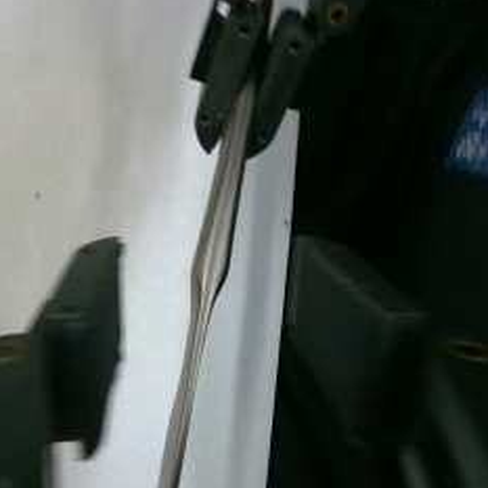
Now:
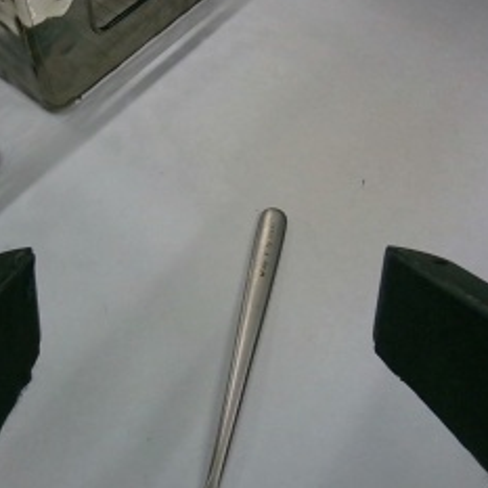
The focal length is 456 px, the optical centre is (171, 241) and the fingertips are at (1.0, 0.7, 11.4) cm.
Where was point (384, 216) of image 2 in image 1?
[76, 225]
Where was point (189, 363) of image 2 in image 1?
out of view
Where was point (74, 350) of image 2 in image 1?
out of view
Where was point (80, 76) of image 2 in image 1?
out of view
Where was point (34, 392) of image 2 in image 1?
out of view
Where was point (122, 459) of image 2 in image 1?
out of view
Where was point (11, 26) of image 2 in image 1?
out of view
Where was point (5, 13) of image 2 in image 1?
out of view
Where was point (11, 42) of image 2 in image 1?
out of view
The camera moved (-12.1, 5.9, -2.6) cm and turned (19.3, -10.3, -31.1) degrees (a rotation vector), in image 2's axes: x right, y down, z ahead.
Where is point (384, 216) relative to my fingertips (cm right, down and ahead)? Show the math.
Match in image 1: (76, 225)
Lens distortion: small
Corrected for the turn = (76, 225) rotated by (-19.3, 10.3, 31.1) degrees = (135, 348)
Shift in x = 135 − 384 = -249 px
Pixels from centre = 135 − 171 = -36 px
Depth = (focal length × move right − pixels from centre × move ahead) / shift = (456 × (-12.1) − (-36) × (-2.6)) / (-249) = (-5517.6 − 93.6) / (-249) = -5611.2 / (-249) = 22.5 cm
Right of the camera = (x − centre x) × depth / focal length = (384 − 171) × 22.5 / 456 = 10.5 cm
Down from the camera = (y − centre y) × depth / focal length = (216 − 241) × 22.5 / 456 = -1.2 cm
Offset = (right, down, depth) − fingertips = (10.5, -1.2, 22.5) − (1.0, 0.7, 11.4) = (9.5, -1.9, 11.1) cm
Between the fingers? no
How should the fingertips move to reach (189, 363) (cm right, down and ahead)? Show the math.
Match in image 1: out of view, so can't triangulate
Depth by eye ≈ 18.9 cm
Right of the camera = (x − centre x) × depth / focal length = (189 − 171) × 18.9 / 456 = 0.7 cm
Down from the camera = (y − centre y) × depth / focal length = (363 − 241) × 18.9 / 456 = 5.1 cm
Offset = (right, down, depth) − fingertips = (0.7, 5.1, 18.9) − (1.0, 0.7, 11.4) = (-0.3, 4.4, 7.5) cm
Between the fingers? no
